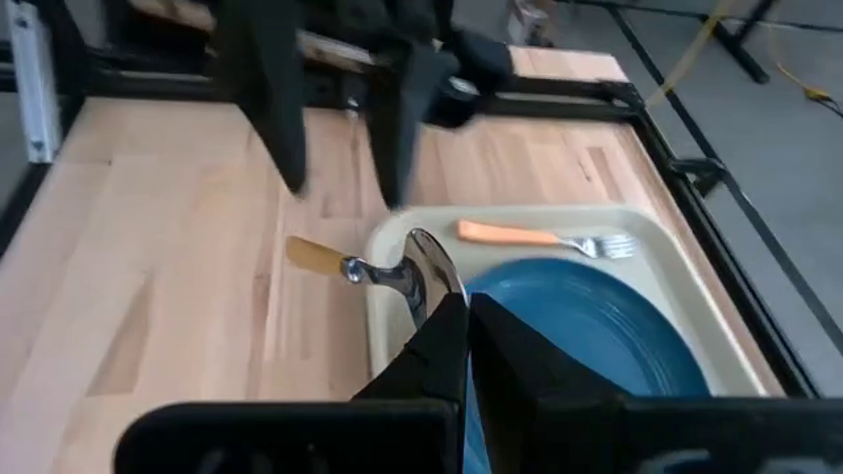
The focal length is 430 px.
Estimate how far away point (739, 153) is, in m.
2.222
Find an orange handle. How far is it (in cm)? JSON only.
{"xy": [476, 232], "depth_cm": 45.8}
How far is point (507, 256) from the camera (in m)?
0.462
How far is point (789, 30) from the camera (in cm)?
322.5
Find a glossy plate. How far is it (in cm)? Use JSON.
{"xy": [574, 303], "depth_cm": 42.8}
